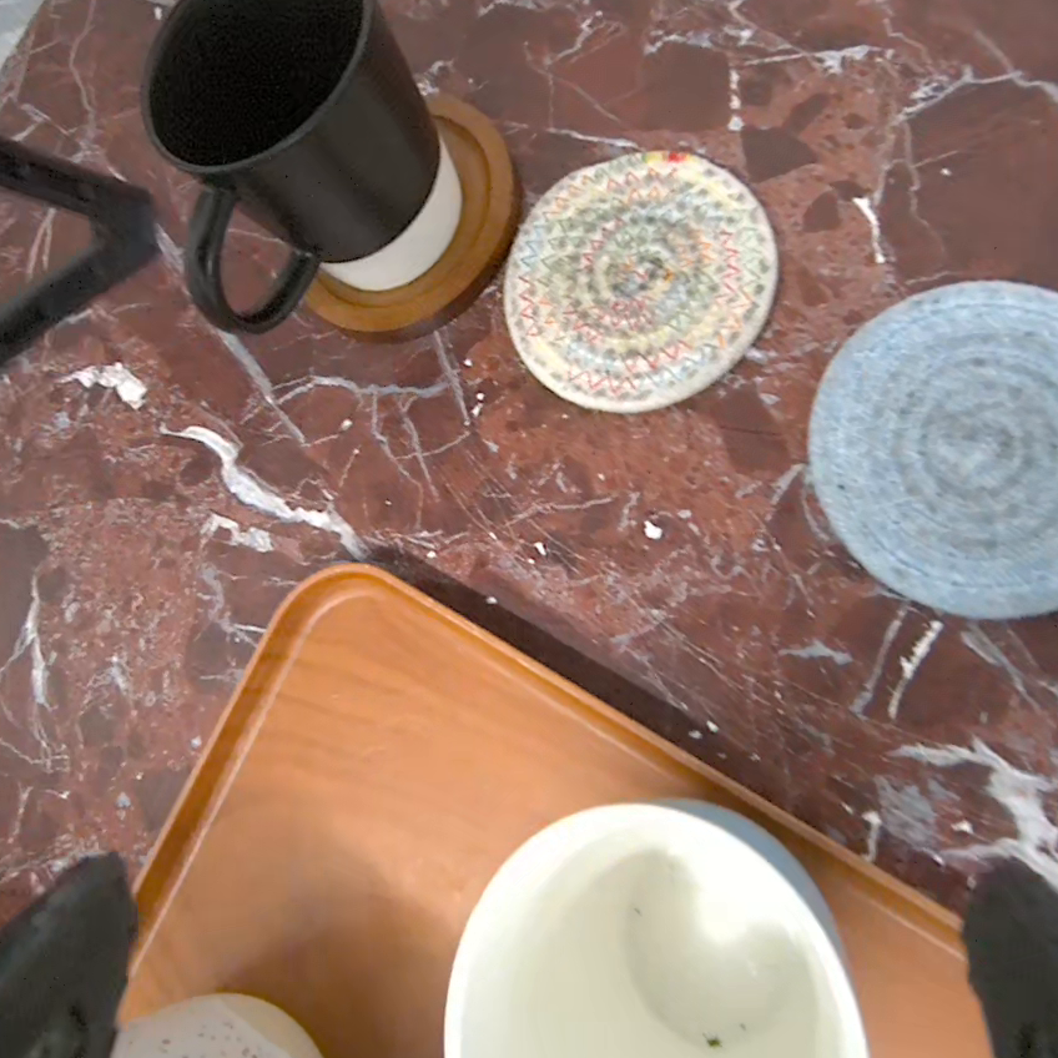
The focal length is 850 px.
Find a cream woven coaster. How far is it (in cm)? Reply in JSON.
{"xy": [639, 278], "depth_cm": 32.8}
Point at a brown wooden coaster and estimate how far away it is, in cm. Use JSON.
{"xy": [479, 210], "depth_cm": 35.8}
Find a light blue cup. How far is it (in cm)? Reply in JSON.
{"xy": [651, 990], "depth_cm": 25.5}
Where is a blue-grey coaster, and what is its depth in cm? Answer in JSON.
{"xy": [994, 447], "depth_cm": 27.0}
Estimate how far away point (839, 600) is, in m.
0.277
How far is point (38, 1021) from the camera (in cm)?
7.7
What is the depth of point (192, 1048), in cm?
23.6
